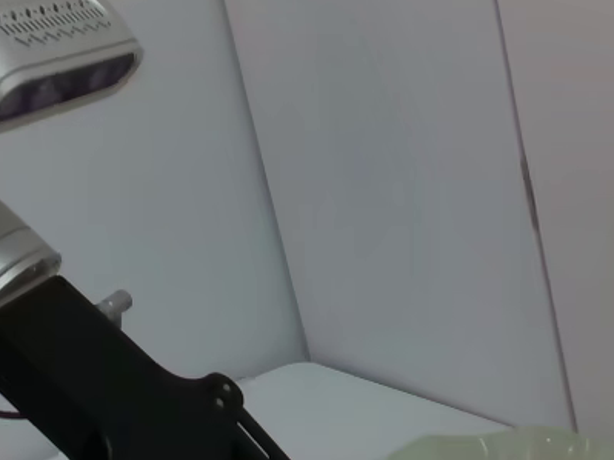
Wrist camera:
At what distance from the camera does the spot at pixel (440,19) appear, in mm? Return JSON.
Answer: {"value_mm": 655}
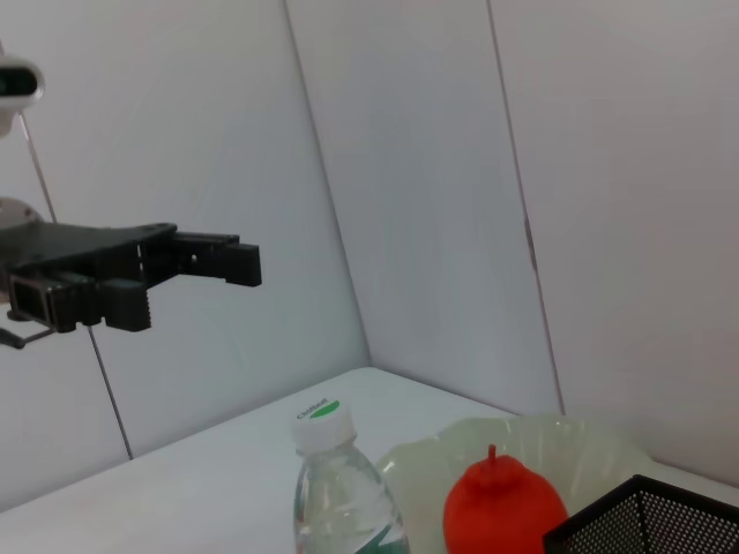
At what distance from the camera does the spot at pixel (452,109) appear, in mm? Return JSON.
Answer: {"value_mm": 669}
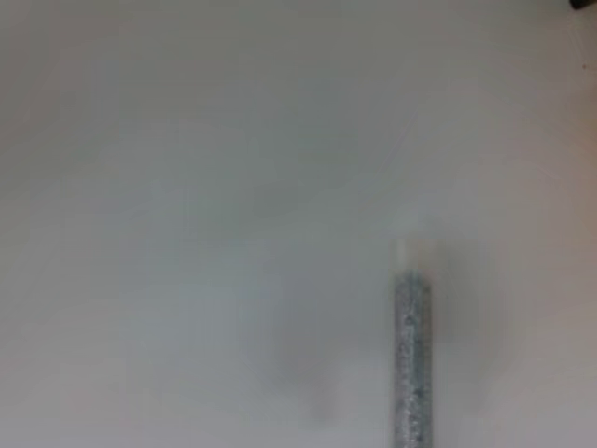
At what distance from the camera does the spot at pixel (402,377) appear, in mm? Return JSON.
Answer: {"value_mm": 217}
